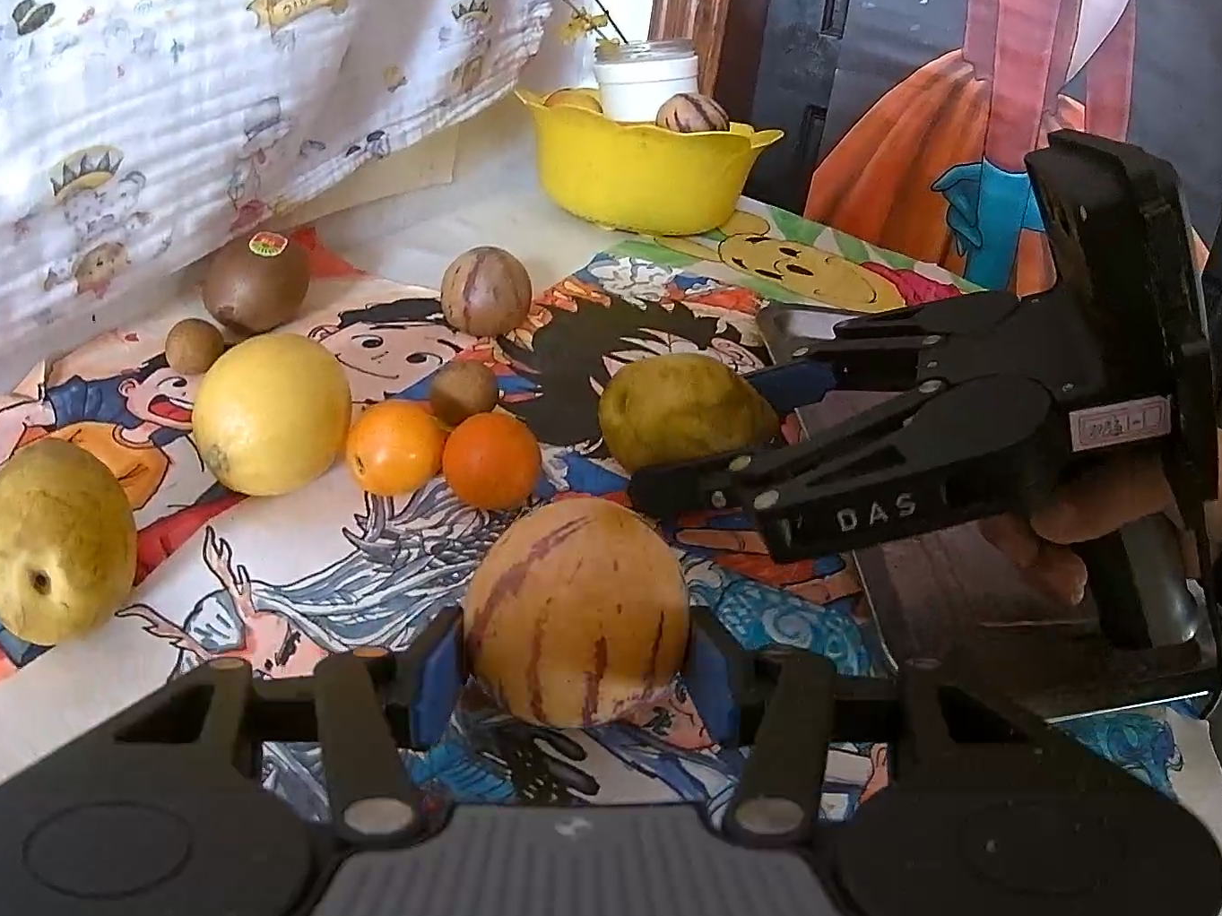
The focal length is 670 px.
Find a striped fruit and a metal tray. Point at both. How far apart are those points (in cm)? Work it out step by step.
Striped fruit: at (576, 609), depth ≈ 12.2 cm
Metal tray: at (944, 590), depth ≈ 21.9 cm
Gap across the image ≈ 14.0 cm
Depth gap = 21.9 - 12.2 = 9.7 cm
Distance = √(gap across the image² + depth gap²) = √(14.0² + 9.7²) = 17.0 cm
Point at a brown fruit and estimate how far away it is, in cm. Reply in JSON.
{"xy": [256, 282], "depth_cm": 28.7}
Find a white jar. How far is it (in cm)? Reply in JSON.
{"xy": [640, 76], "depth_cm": 43.0}
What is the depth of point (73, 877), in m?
0.039
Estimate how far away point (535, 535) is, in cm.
13.1
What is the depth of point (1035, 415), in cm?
13.5
